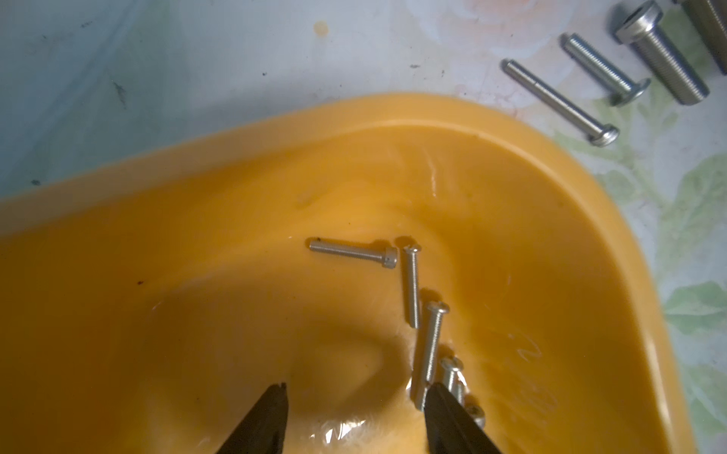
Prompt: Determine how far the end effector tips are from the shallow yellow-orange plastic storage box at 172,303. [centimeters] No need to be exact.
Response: 8

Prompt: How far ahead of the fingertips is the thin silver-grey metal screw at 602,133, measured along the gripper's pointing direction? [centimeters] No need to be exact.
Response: 6

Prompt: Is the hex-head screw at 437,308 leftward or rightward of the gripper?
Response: right

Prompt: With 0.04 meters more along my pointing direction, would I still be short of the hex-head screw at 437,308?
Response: No

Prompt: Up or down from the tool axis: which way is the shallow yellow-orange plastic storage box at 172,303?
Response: up

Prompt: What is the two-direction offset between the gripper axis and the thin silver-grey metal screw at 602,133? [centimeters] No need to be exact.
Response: right by 11 / up by 8

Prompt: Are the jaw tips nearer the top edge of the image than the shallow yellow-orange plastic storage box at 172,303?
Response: No

